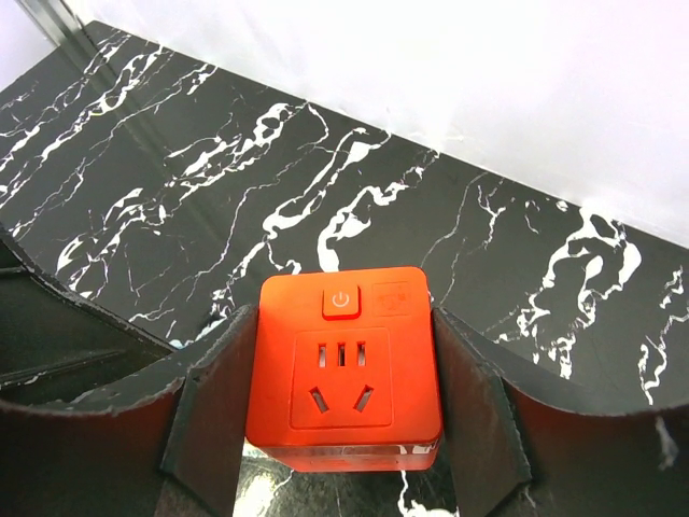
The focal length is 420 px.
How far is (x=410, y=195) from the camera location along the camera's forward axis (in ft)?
0.887

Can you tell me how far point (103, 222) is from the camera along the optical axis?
29.9cm

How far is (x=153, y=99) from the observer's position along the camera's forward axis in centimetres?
35.5

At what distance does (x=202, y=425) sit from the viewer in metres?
0.091

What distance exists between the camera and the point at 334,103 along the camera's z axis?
1.022 feet

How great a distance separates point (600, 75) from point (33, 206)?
376 mm

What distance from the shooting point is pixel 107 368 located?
16.6 cm

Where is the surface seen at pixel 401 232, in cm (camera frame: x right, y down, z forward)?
(3.2, -1.9, 25.9)

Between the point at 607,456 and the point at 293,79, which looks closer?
the point at 607,456

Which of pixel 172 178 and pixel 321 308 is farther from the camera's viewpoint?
pixel 172 178

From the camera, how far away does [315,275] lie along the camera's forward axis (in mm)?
150

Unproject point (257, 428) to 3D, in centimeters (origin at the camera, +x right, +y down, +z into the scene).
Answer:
(-2.7, 4.9, 12.4)

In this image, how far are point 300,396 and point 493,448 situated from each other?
61mm

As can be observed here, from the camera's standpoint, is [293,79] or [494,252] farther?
[293,79]

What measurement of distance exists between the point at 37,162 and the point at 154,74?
0.122m

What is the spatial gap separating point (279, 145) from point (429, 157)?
0.109 meters

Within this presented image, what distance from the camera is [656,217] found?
225 millimetres

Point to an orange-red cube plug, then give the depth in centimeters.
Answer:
[341,372], 13.1 centimeters
